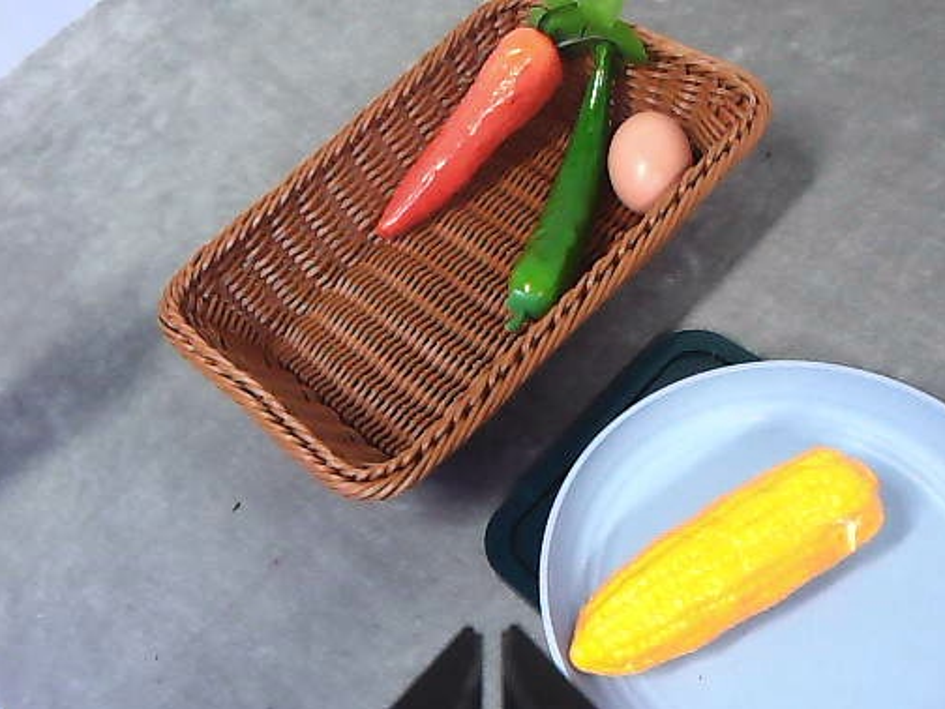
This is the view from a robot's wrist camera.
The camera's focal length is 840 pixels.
The horizontal direction the red-orange carrot at column 520, row 74 must move in the image to reach the corn at column 775, row 533 is right.
If the brown wicker basket at column 362, row 346 were picked up and set down at the corn at column 775, row 533, it would have traveled across the image to the right.
The vertical direction in the picture that takes the corn at column 775, row 533 to the brown wicker basket at column 362, row 346 is up.
The red-orange carrot at column 520, row 74 is the target; the vertical direction the brown wicker basket at column 362, row 346 needs to travel in the image is up.
